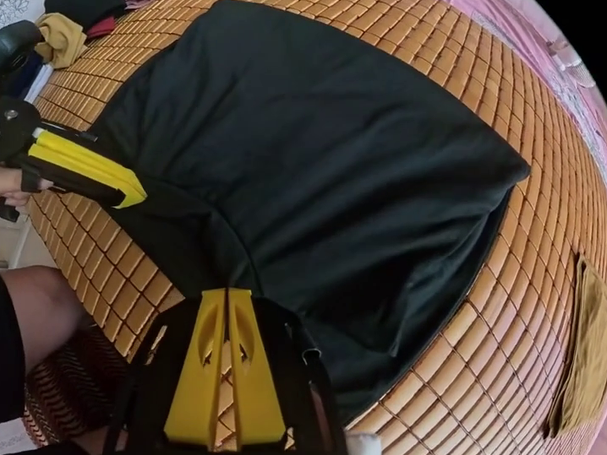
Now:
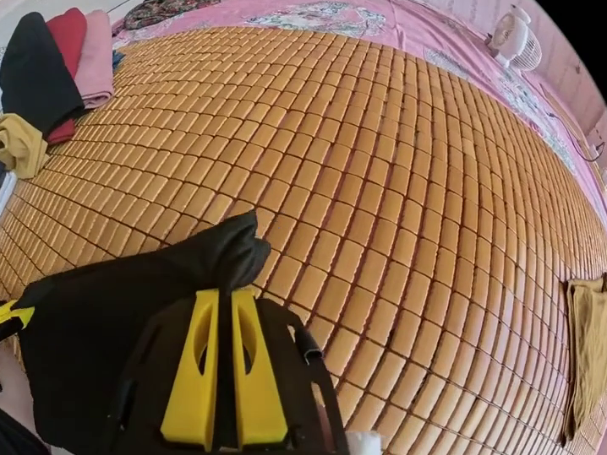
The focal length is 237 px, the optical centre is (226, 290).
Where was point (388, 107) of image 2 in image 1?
[415, 32]
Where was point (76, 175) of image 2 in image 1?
[110, 59]
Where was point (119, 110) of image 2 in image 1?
[159, 9]
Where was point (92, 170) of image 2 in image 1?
[126, 54]
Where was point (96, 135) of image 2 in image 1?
[135, 28]
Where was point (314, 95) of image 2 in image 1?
[344, 10]
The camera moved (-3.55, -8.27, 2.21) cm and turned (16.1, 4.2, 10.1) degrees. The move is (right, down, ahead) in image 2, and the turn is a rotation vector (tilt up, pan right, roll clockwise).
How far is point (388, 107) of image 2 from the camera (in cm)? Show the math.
In image 1: (415, 32)
Lens distortion: too large to triangulate
Depth: about 20.6 cm
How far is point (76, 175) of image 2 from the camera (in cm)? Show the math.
In image 1: (110, 59)
Lens distortion: too large to triangulate
Depth: about 31.2 cm
